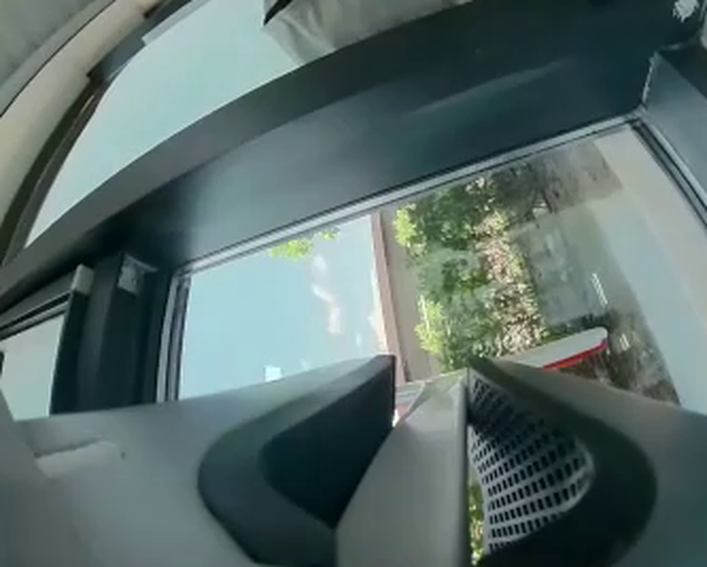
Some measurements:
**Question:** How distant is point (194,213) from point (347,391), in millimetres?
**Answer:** 287 mm

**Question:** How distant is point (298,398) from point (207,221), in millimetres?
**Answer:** 293 mm

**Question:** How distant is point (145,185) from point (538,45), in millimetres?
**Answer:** 361 mm

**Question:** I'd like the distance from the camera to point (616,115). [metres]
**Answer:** 0.205 m

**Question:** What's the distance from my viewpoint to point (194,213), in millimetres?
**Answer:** 311 mm

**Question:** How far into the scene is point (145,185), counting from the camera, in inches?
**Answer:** 11.4 in

